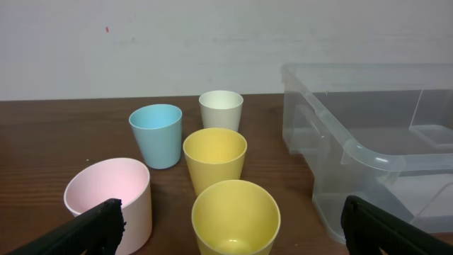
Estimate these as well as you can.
Which word wrongly describes where the yellow cup at (214, 146) is relative to the pink cup at (115, 179), right or left?
Answer:
Left
If the arm must stay on the far side of the yellow cup at (214, 146) from the pink cup at (115, 179), which side of the yellow cup at (214, 146) should it be on, left or right?
Answer:
Right
Would cropping away the left half of this picture keep the light blue cup at (154, 120) in view?
Answer:
No
